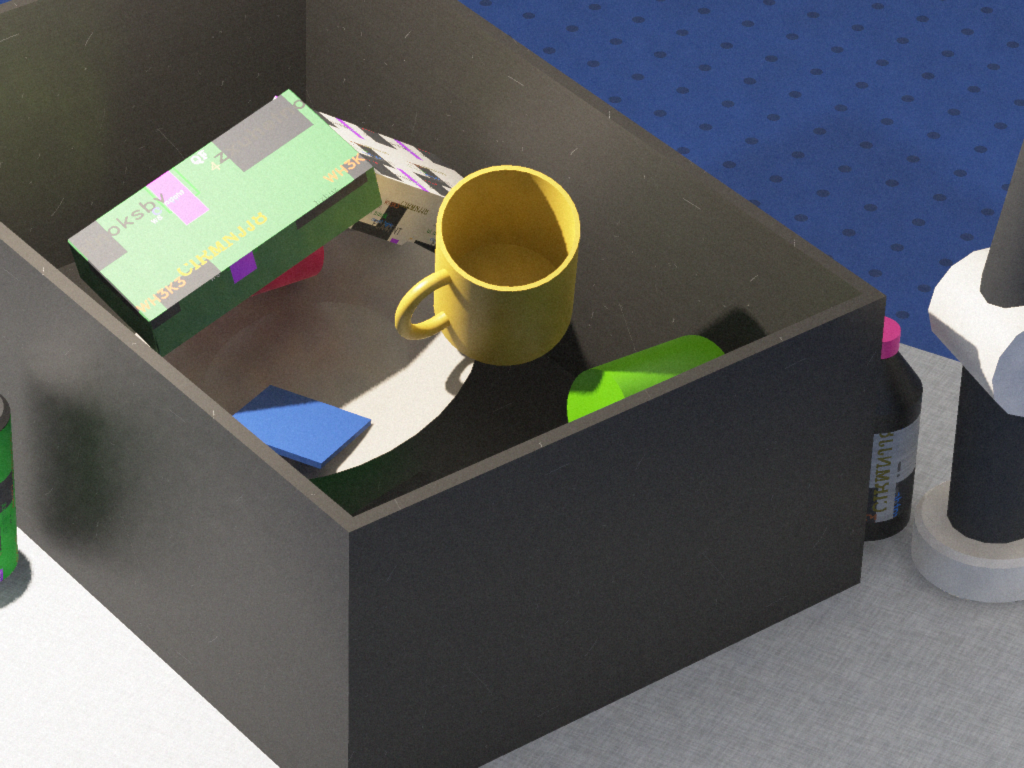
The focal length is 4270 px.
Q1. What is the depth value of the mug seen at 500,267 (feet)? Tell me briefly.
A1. 8.8 feet.

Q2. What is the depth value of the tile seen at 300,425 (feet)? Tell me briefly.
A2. 8.7 feet.

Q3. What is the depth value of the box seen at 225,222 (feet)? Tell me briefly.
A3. 8.6 feet.

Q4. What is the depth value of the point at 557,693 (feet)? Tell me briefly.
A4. 8.4 feet.

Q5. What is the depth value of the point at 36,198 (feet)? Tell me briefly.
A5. 9.6 feet.

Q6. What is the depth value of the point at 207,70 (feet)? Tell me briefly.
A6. 9.7 feet.

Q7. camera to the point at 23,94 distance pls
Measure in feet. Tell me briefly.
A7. Somewhere near 9.4 feet.

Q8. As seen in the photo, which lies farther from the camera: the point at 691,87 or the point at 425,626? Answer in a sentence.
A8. The point at 691,87 lies farther out.

